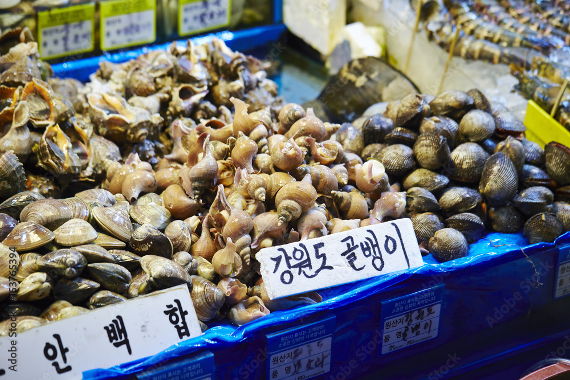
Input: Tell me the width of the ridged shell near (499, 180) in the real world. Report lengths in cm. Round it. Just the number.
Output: 5
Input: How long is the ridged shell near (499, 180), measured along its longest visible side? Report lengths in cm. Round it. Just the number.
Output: 6
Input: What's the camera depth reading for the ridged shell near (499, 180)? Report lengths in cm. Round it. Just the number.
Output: 79
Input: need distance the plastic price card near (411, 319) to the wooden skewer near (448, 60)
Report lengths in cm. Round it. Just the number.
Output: 72
